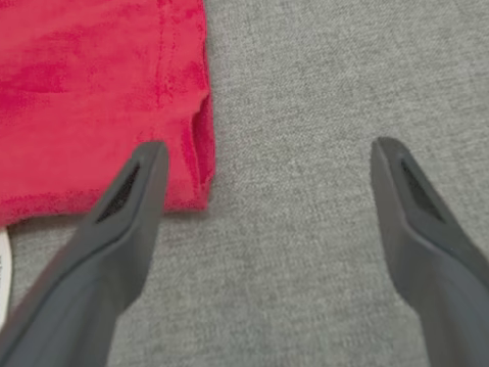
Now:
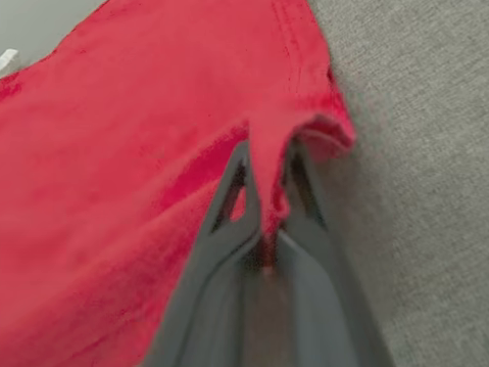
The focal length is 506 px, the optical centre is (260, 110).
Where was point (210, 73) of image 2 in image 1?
[86, 60]
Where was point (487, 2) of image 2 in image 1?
[458, 112]
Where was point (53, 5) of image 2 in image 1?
out of view
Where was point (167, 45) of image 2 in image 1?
out of view
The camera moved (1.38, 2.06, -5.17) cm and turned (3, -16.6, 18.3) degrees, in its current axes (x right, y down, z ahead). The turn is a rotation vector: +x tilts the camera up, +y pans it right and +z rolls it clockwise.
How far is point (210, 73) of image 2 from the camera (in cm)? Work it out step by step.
Same point in image 1: (86, 60)
Lens distortion: small
With the camera's turn undone = (86, 60) rotated by (-3, 16.6, -18.3) degrees = (235, 120)
Disparity in y = 120 − 73 = 47 px
Pixels from centre = 120 − 110 = 10 px
Depth = (focal length × move down − pixels from centre × move ahead) / disparity = (506 × 2.06 − 10 × (-5.17)) / 47 = (1042.36 − (-51.7)) / 47 = 1094.06 / 47 = 23.3 cm
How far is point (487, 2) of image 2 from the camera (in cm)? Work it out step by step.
Same point in image 1: (458, 112)
Lens distortion: small
With the camera's turn undone = (458, 112) rotated by (-3, 16.6, -18.3) degrees = (644, 42)
Disparity in x = 644 − 487 = 157 px
Pixels from centre = 644 − 260 = 384 px
Depth = (focal length × move right − pixels from centre × move ahead) / disparity = (506 × 1.38 − 384 × (-5.17)) / 157 = (698.28 − (-1985.28)) / 157 = 2683.56 / 157 = 17.1 cm
